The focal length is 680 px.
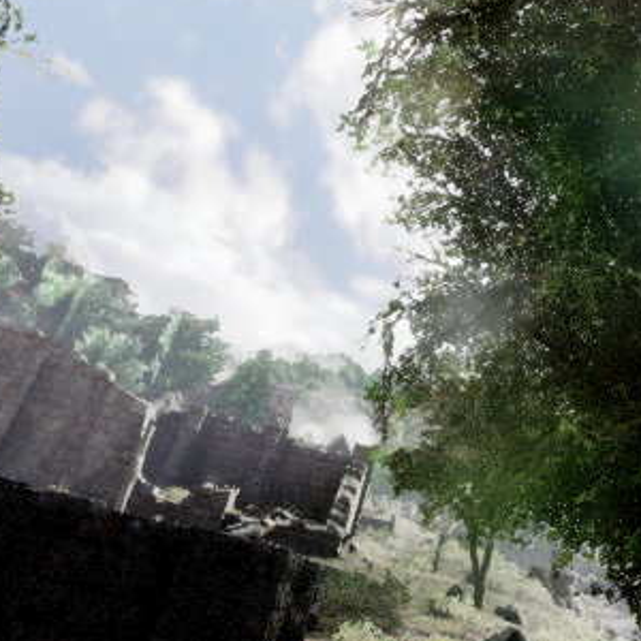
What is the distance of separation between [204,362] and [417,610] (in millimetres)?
55897

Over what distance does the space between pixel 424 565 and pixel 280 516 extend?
9581 mm

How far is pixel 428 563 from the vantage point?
120 ft

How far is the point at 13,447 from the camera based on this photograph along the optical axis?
103ft

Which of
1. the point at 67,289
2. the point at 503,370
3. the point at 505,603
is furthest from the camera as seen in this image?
the point at 67,289

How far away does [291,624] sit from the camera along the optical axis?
45.1 ft

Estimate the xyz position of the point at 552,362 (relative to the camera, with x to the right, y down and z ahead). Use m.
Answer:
(1.79, 0.32, 5.18)

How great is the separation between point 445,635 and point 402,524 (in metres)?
41.8

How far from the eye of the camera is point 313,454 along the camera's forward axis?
3974 cm

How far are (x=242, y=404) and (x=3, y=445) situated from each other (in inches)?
1082

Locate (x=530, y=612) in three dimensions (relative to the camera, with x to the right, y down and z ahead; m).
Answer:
(8.41, 11.18, 28.12)

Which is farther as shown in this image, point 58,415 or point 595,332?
point 58,415

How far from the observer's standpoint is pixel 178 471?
127ft

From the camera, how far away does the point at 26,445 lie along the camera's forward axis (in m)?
31.4

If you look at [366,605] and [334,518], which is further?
[334,518]

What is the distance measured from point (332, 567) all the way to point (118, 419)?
10930 millimetres

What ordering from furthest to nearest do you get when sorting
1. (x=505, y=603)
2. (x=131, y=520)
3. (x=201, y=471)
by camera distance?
(x=201, y=471) > (x=505, y=603) > (x=131, y=520)

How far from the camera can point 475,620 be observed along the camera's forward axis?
71.3ft

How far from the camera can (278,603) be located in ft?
32.5

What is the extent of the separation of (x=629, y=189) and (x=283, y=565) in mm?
7316

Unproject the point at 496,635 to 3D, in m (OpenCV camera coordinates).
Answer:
(4.21, 7.13, 16.88)

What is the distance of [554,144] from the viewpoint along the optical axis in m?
3.89

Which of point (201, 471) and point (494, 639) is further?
point (201, 471)
